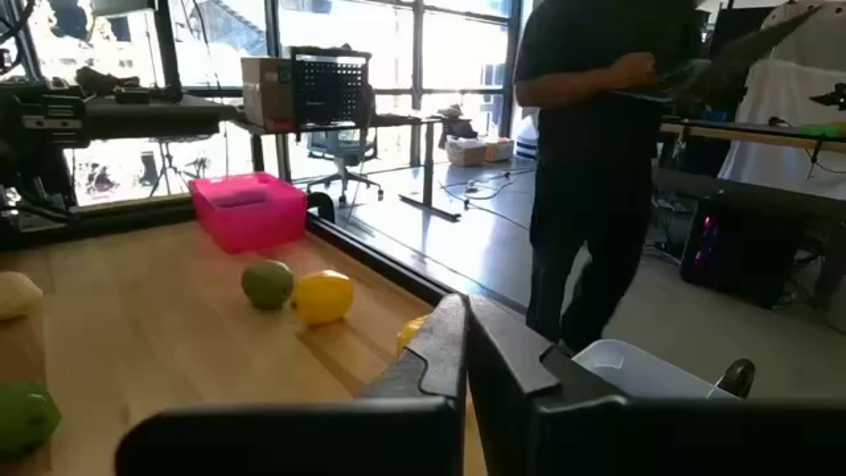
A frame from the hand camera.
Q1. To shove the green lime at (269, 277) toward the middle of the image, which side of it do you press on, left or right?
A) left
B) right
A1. A

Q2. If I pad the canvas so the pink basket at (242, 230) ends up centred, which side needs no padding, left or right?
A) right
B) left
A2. A

